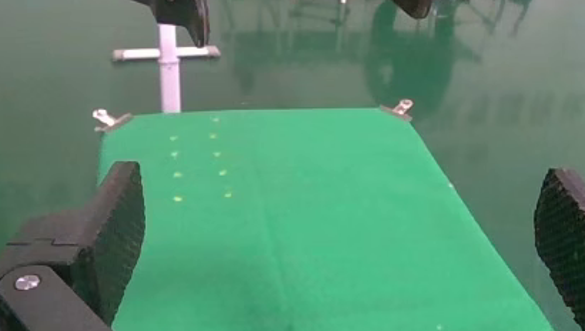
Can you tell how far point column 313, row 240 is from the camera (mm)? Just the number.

998

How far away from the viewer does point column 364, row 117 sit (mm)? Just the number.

1301

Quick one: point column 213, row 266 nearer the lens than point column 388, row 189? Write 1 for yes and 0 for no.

1

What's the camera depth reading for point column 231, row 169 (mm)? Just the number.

1165

